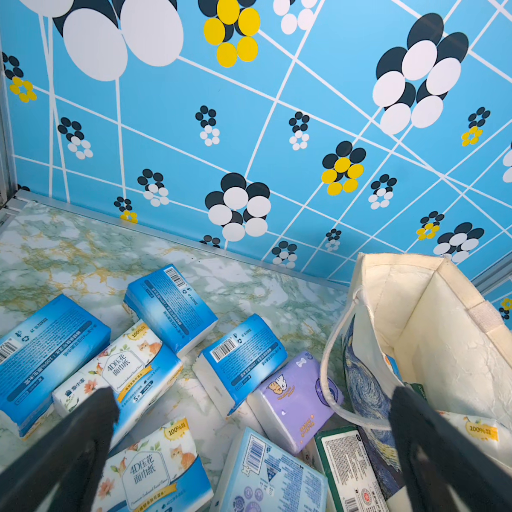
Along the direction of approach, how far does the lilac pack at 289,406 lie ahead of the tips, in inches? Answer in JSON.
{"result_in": 9.0}
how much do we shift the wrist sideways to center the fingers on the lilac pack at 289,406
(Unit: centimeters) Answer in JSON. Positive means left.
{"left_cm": -6.6}
